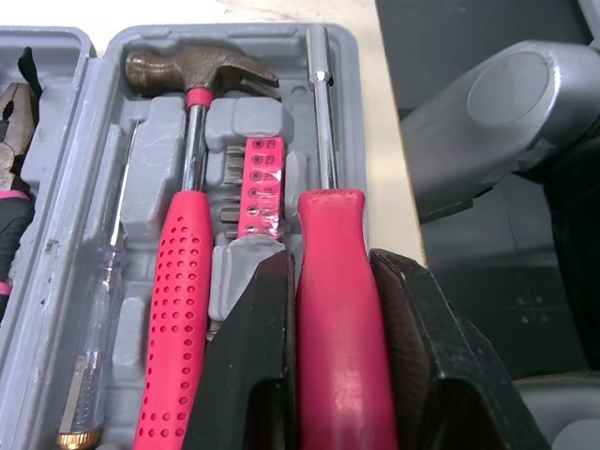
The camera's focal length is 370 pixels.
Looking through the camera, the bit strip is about 147 mm away.
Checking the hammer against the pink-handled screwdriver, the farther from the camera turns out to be the hammer.
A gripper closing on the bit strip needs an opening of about 16 mm.
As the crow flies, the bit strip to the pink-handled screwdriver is 87 mm.
